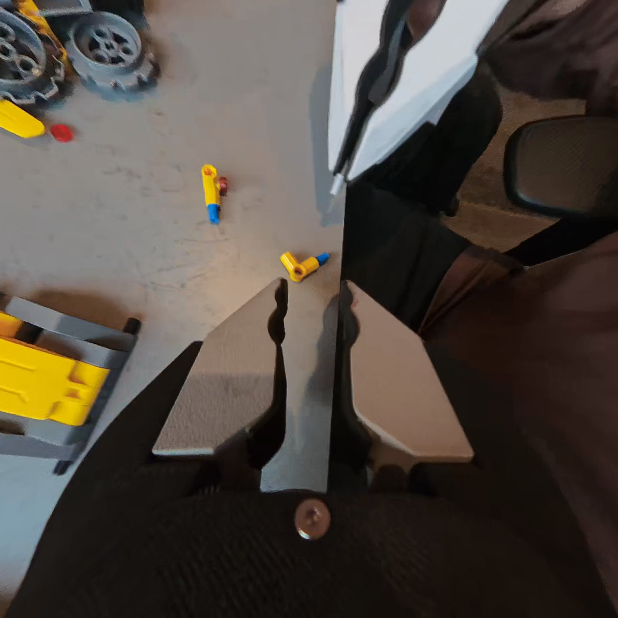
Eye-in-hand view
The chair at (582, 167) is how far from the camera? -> About 21.9 centimeters
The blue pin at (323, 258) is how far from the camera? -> About 16.5 centimeters
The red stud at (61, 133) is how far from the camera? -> About 15.0 centimeters
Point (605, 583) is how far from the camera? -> About 11.0 centimeters
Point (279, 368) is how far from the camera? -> About 8.7 centimeters
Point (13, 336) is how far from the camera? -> About 12.7 centimeters
